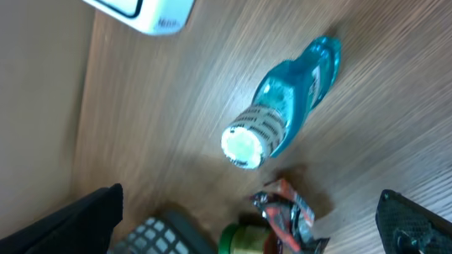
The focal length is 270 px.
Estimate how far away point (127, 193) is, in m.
0.639
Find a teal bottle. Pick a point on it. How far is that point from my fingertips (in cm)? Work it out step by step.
Where the fingertips would meet: pixel (245, 202), depth: about 9.5 cm
Teal bottle: pixel (296, 84), depth: about 18.3 cm
Ahead = object depth - fingertip depth = 18.3 - 9.5 = 8.8 cm
Right of the fingertips: about 3.4 cm
Down from the fingertips: about -4.7 cm
Total distance = sqrt(ahead^2 + right^2 + down^2) = sqrt(8.8^2 + 3.4^2 + (-4.7)^2) = 10.5 cm
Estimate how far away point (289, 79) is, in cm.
18.4
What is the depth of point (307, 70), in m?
0.201
